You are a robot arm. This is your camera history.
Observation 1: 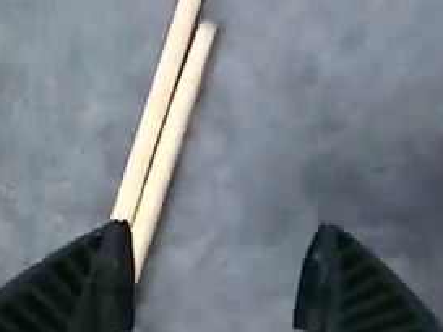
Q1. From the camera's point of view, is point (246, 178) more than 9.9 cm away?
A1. yes

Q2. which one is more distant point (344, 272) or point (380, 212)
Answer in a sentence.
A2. Point (380, 212) lies farther out.

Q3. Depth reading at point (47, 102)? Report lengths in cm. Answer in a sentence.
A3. I'd say 18.7 cm.

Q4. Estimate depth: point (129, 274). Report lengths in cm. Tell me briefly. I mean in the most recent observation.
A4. Close to 12.8 cm.

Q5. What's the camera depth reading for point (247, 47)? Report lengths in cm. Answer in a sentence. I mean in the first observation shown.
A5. That's 19.1 cm.

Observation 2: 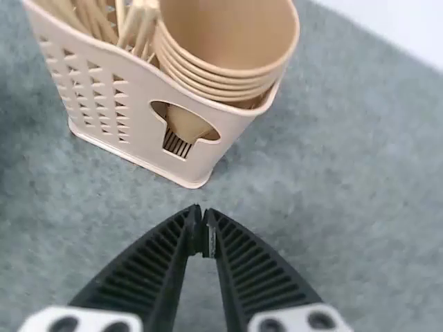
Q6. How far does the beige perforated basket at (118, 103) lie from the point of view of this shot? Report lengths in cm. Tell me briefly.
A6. Maybe 21.4 cm.

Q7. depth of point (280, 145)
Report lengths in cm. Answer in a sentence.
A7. The camera is 35.2 cm from point (280, 145).

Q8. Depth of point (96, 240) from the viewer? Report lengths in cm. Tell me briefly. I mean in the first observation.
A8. 12.5 cm.

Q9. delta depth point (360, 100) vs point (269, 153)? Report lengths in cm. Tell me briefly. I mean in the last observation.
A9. by 7.2 cm

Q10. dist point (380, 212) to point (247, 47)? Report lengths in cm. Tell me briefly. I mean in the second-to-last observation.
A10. roughly 5.5 cm

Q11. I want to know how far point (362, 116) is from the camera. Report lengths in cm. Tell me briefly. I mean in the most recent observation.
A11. Close to 40.7 cm.

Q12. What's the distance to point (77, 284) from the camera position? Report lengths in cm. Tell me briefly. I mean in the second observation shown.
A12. 25.0 cm, roughly.

